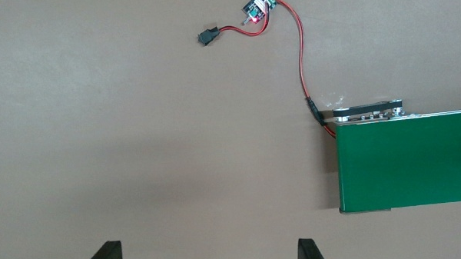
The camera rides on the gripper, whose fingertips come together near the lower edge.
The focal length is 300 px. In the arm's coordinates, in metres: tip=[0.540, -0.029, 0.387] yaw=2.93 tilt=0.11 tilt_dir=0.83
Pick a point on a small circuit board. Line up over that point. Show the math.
Small circuit board: pixel (257, 6)
Where the gripper would land: (237, 128)
Offset right in the image ≈ 0.039 m
Offset up in the image ≈ 0.211 m
Image right, in the arm's axes = (cos(yaw), sin(yaw)) = (cos(2.93), sin(2.93)) = (-0.978, 0.210)
Image up, in the arm's axes = (-sin(yaw), cos(yaw)) = (-0.210, -0.978)
Move = offset right × image right + offset up × image up = 0.039 × (-0.978, 0.210) + 0.211 × (-0.210, -0.978) = (-0.082, -0.198) m
Target = tip + move = (0.540, -0.029) + (-0.082, -0.198) = (0.458, -0.227) m
Distance to move = √((-0.082)² + (-0.198)²) = 0.214 m
Lined up before moving (within 0.02 m)? 0.214 ≥ 0.02, so no
